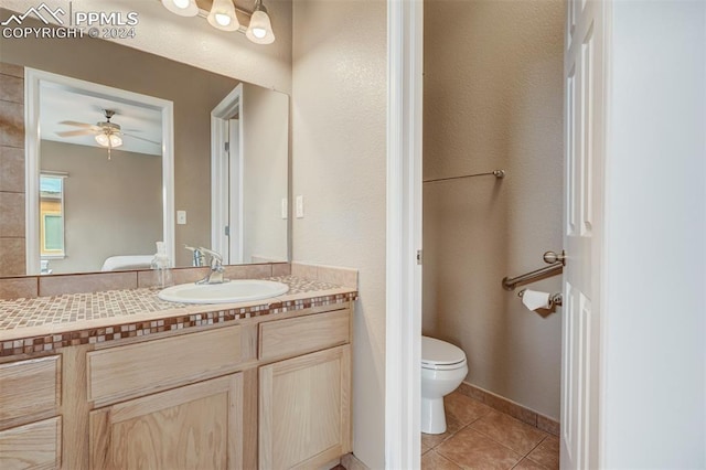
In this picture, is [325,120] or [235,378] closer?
[235,378]

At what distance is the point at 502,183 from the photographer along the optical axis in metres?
1.86

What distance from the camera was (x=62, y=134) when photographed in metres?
1.24

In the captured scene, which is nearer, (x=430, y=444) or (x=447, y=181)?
(x=430, y=444)

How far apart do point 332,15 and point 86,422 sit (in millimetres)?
1739

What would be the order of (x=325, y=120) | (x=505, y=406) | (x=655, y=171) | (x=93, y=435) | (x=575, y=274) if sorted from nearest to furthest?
(x=655, y=171) → (x=93, y=435) → (x=575, y=274) → (x=325, y=120) → (x=505, y=406)

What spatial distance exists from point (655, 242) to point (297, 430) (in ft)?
4.05

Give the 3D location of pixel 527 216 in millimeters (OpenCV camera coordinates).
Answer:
(922, -96, 1754)

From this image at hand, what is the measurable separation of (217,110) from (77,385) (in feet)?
4.13

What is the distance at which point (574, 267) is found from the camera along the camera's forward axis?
1069mm

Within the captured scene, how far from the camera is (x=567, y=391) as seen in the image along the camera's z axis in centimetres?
116

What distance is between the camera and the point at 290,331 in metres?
1.21

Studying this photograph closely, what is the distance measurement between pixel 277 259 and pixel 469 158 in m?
1.28

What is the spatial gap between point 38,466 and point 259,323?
0.61m

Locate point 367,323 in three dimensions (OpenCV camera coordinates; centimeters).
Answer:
(6, 36, 135)

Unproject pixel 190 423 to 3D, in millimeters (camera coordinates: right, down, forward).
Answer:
(-498, 576, 1019)

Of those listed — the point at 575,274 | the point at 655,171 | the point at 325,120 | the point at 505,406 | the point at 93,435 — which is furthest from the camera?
the point at 505,406

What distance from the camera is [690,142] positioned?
73 centimetres

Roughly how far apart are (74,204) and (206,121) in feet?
2.14

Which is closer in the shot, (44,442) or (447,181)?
(44,442)

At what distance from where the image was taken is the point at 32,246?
1189mm

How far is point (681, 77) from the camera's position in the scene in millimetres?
732

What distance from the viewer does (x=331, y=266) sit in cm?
153
